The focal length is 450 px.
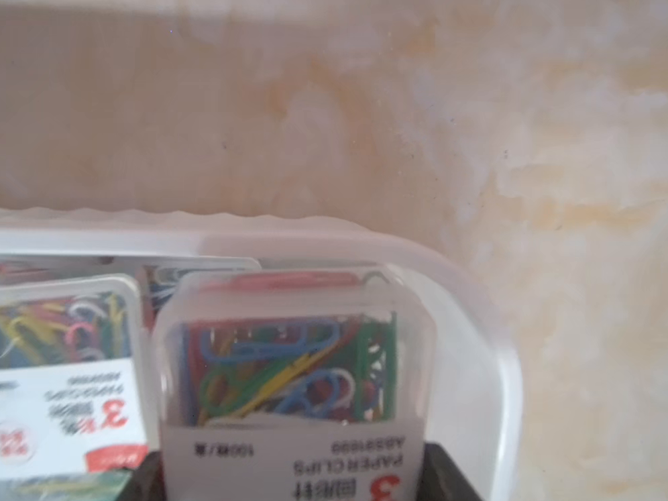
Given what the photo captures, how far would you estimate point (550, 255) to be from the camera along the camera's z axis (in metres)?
0.20

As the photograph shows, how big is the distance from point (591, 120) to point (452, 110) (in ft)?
0.18

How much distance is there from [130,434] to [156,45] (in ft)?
0.39

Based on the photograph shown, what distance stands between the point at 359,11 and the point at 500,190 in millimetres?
85

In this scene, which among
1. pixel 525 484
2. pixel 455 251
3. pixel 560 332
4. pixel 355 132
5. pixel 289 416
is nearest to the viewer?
pixel 289 416

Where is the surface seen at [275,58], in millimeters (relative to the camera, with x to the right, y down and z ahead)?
(-21, -64, 157)

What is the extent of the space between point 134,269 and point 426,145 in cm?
11.5

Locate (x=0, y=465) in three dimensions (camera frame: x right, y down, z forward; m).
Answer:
(-0.099, 0.059, 0.126)

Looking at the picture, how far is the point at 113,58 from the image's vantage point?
0.15m

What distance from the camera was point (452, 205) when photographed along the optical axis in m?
0.18

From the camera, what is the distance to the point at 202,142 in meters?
0.16

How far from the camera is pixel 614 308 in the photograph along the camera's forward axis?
0.696 feet

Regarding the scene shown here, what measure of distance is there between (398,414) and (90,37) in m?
0.15

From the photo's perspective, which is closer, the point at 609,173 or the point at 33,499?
the point at 33,499

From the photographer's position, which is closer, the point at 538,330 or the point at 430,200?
the point at 430,200

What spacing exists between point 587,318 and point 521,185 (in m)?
0.07

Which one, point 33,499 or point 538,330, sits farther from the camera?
point 538,330

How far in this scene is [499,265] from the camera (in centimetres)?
19.6

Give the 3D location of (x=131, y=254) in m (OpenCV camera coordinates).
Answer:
(-0.049, 0.001, 0.104)

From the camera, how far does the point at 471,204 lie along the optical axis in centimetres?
18.6

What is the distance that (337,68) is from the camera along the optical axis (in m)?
0.16

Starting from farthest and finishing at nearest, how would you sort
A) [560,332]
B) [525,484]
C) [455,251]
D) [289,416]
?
[525,484] > [560,332] > [455,251] > [289,416]

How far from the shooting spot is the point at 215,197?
0.546ft
